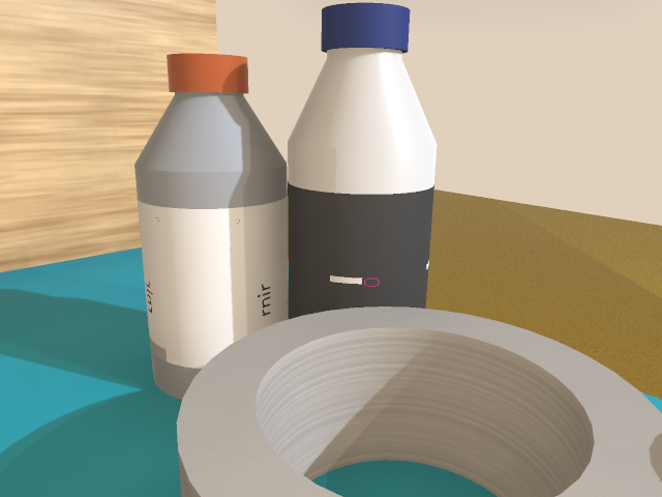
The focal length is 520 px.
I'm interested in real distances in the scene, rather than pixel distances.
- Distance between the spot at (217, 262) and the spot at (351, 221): 0.053m
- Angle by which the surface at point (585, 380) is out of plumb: 90°
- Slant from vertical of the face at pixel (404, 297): 0°
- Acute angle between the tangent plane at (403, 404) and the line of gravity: 0°
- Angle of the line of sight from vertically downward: 74°
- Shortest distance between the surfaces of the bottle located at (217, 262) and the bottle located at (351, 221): 0.004m
